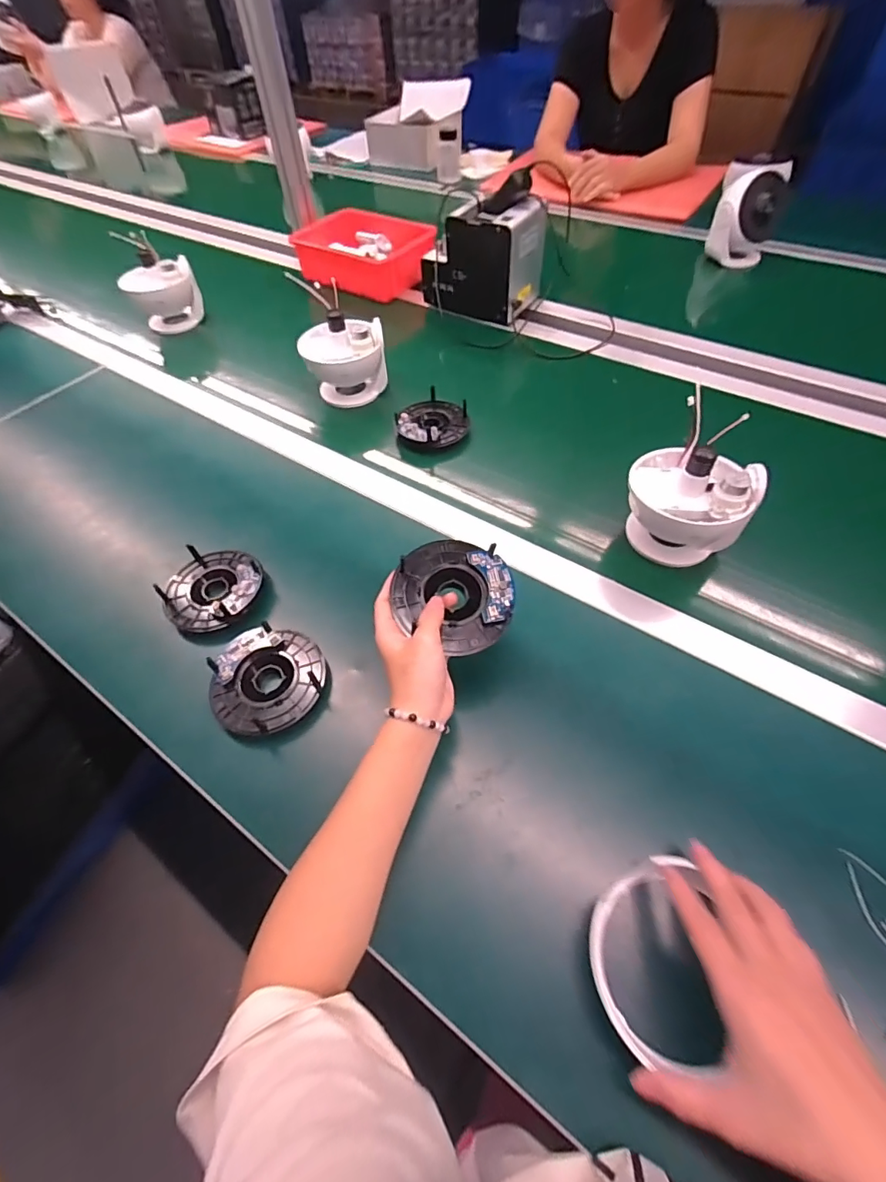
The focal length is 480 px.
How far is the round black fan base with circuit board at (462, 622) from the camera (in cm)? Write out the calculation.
Opposite edges: (389, 597), (515, 597)
True span ≈ 10.5 cm
Span in the image = 515 − 389 = 126 px
Depth = focal length × true span ÷ span in the image = 480 × 10.5 ÷ 126 = 40.0 cm
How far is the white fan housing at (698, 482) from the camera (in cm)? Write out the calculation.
Opposite edges: (749, 415), (641, 557)
True span ≈ 18.0 cm
Span in the image = √((749 − 641)² + (557 − 415)²) = 178 px
Depth = focal length × true span ÷ span in the image = 480 × 18.0 ÷ 178 = 48.5 cm
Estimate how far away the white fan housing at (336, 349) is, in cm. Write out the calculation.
Opposite edges: (333, 281), (355, 408)
True span ≈ 19.0 cm
Span in the image = √((355 − 333)² + (408 − 281)²) = 129 px
Depth = focal length × true span ÷ span in the image = 480 × 19.0 ÷ 129 = 70.7 cm
